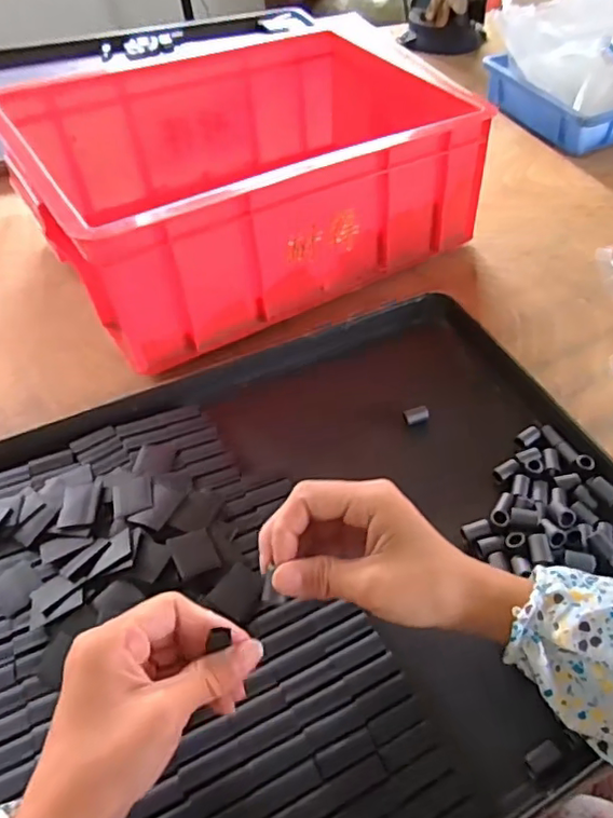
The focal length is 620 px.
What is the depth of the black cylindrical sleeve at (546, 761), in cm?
35.9
